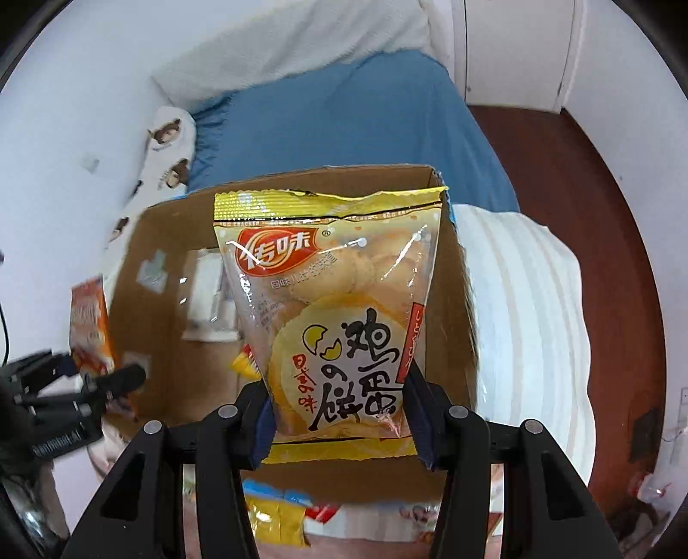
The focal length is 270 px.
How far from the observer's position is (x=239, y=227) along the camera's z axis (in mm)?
80

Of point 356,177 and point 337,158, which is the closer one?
point 356,177

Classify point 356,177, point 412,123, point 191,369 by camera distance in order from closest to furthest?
point 356,177 < point 191,369 < point 412,123

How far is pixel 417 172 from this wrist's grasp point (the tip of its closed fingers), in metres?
0.164

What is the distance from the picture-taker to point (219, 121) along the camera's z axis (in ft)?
3.440

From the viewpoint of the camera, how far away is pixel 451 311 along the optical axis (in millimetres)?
183

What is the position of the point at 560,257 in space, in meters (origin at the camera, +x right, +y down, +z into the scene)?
(0.308, -0.045, 0.274)

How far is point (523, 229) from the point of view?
0.308m

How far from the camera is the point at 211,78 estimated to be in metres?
0.996

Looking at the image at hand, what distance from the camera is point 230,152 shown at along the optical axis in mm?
948

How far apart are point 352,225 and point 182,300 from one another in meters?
0.329

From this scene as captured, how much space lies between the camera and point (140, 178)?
93.9cm

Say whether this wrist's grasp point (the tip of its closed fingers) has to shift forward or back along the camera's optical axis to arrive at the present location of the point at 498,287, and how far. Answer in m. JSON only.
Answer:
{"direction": "forward", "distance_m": 0.131}

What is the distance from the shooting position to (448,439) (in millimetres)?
67

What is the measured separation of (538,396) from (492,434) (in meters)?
0.227

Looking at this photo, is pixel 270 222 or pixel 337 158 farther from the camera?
pixel 337 158

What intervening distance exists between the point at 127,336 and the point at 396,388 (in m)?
0.304

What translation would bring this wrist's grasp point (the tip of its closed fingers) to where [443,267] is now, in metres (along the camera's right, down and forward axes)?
(0.080, -0.054, 0.070)

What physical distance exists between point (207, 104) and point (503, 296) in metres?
1.678

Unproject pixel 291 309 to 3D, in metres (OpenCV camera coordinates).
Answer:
(-0.016, 0.007, 0.085)

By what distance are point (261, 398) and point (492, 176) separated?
80.2cm

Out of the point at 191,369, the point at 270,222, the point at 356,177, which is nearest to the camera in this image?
the point at 270,222

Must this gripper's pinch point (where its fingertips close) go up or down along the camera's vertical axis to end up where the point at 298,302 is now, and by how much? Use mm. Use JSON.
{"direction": "up", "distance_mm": 32}

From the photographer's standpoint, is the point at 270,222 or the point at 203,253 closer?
the point at 270,222

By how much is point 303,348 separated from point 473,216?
32.8cm

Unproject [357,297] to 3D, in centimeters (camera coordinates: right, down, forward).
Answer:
(0.5, 0.3, 8.5)

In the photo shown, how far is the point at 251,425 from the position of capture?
7.4cm
